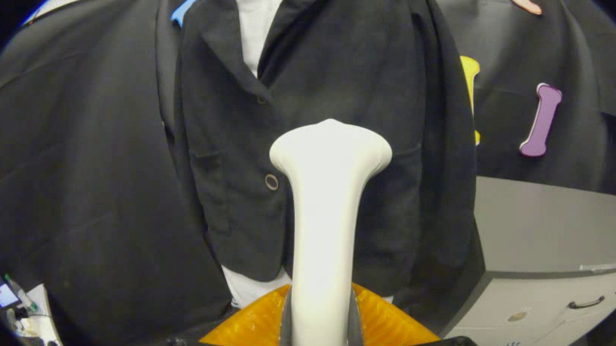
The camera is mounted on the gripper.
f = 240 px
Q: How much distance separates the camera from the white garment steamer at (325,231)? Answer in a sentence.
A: The distance from the camera to the white garment steamer at (325,231) is 12.4 cm.
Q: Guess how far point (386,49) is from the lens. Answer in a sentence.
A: The camera depth at point (386,49) is 23.6 cm.
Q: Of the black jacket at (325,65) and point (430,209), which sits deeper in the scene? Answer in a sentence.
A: Of the two, the black jacket at (325,65) and point (430,209), the farther is point (430,209).
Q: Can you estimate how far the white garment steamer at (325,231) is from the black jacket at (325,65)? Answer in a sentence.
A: The Euclidean distance from the black jacket at (325,65) to the white garment steamer at (325,231) measures 22.9 cm.
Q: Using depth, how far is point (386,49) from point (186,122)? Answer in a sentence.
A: Measured in 3D, the distance from point (386,49) to point (186,122) is 33.3 cm.
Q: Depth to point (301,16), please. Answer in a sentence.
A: From the lens, point (301,16) is about 23.8 cm away.
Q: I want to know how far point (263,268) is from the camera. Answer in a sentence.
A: In this image, the depth of point (263,268) is roughly 34.3 cm.
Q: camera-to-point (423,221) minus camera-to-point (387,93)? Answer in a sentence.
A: The offset in depth of point (423,221) relative to point (387,93) is 6.5 cm.
